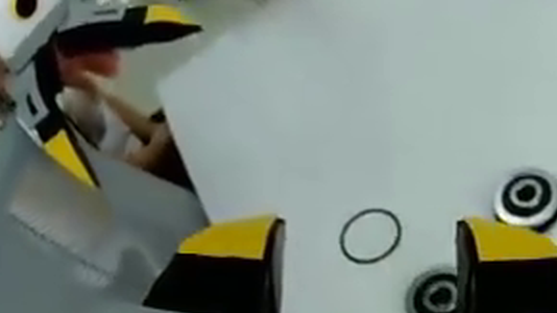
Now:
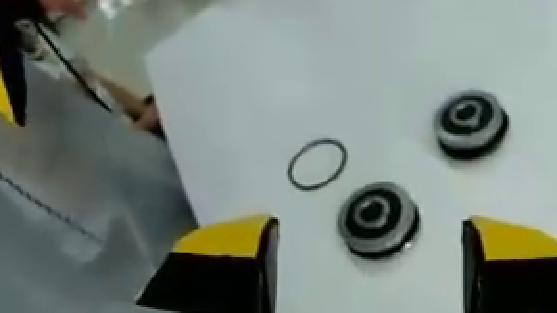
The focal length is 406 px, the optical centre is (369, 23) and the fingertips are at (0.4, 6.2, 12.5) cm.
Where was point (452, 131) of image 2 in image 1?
[513, 212]
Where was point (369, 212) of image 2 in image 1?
[438, 296]
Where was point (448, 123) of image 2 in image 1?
[509, 204]
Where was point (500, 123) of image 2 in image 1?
out of view
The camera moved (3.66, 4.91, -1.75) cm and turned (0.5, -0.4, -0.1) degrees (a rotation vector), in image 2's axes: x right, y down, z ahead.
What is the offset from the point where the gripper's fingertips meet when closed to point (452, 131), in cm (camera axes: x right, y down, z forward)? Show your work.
Same point in image 1: (513, 212)
Lens distortion: too large to triangulate
Depth ≈ 22.2 cm
Right of the camera ≈ 4.7 cm
Down from the camera ≈ 6.2 cm
From the fingertips = (right, down, depth) - fingertips = (4.7, 6.2, 22.2) - (0.4, 6.2, 12.5) = (4.3, 0.0, 9.7) cm
Between the fingers? no
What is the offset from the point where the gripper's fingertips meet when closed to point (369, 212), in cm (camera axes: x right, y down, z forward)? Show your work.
Same point in image 1: (438, 296)
Lens distortion: too large to triangulate
Depth ≈ 19.3 cm
Right of the camera ≈ 0.0 cm
Down from the camera ≈ 9.7 cm
From the fingertips = (right, down, depth) - fingertips = (0.0, 9.7, 19.3) - (0.4, 6.2, 12.5) = (-0.4, 3.5, 6.8) cm
Between the fingers? no
